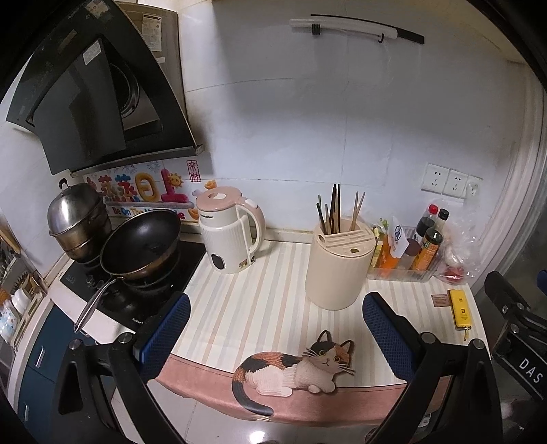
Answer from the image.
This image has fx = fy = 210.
the pink-and-white kettle @ [230, 234] depth value	51.7 centimetres.
farther of the black pan @ [142, 240] and the cream utensil holder @ [337, 264]	The black pan.
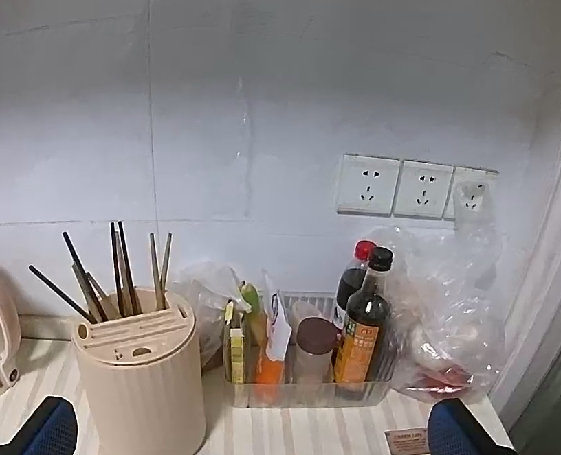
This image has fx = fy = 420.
the small card @ [405, 442] depth value	50.9 centimetres.
farther of the plastic bag @ [449, 325] and the cream utensil holder @ [148, 394]	The plastic bag.
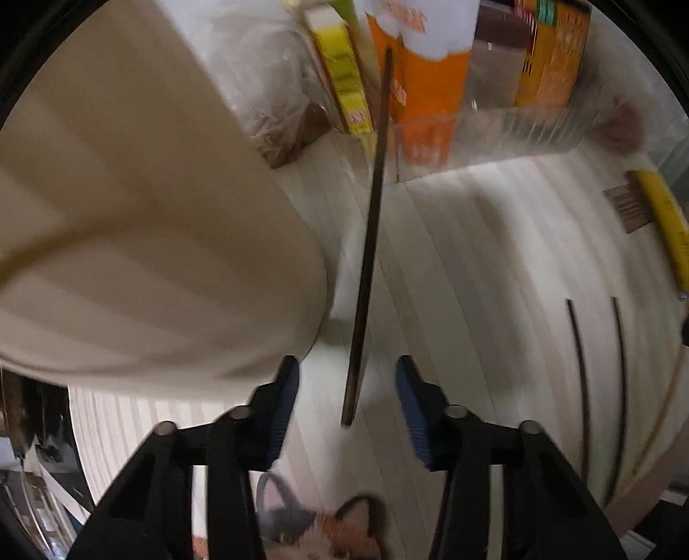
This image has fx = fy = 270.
the spot at [519, 248] depth value	18.1 centimetres.
farther of the spot at [254, 455] and the spot at [370, 406]	The spot at [370, 406].
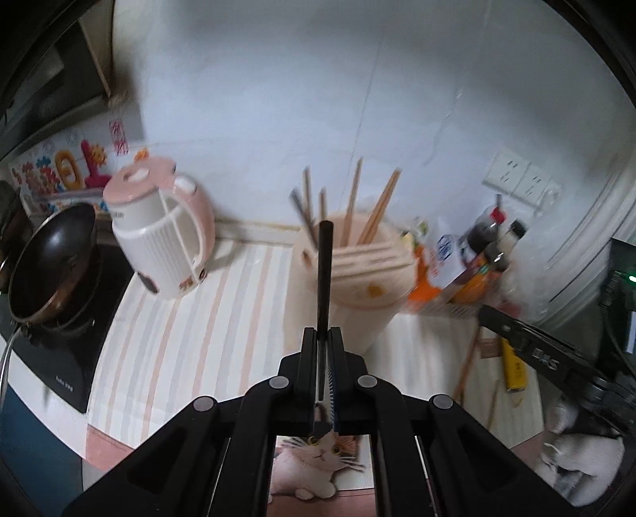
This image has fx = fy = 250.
the beige utensil holder @ [350, 306] depth value	21.7 centimetres.
farther of the spot at [294, 471] and the spot at [274, 356]	The spot at [274, 356].
